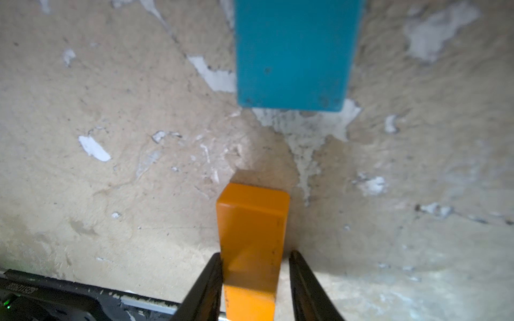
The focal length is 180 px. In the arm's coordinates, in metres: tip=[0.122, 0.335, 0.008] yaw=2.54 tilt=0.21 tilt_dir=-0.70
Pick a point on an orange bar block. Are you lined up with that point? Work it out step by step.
Orange bar block: at (252, 210)
Where the gripper would land: (256, 262)
Gap right in the image ≈ -0.001 m
Gap up in the image ≈ 0.040 m
Image right, in the arm's axes = (cos(yaw), sin(yaw)) = (cos(2.54), sin(2.54)) = (-0.824, 0.566)
Image up, in the arm's axes = (-sin(yaw), cos(yaw)) = (-0.566, -0.824)
Move = gap right * image right + gap up * image up = -0.001 * (-0.824, 0.566) + 0.040 * (-0.566, -0.824) = (-0.022, -0.034) m
Target = tip + move = (0.122, 0.335) + (-0.022, -0.034) = (0.100, 0.301) m
Length of the move = sqrt((-0.022)^2 + (-0.034)^2) = 0.040 m
Lined up (within 0.02 m)? 0.040 >= 0.02, so no
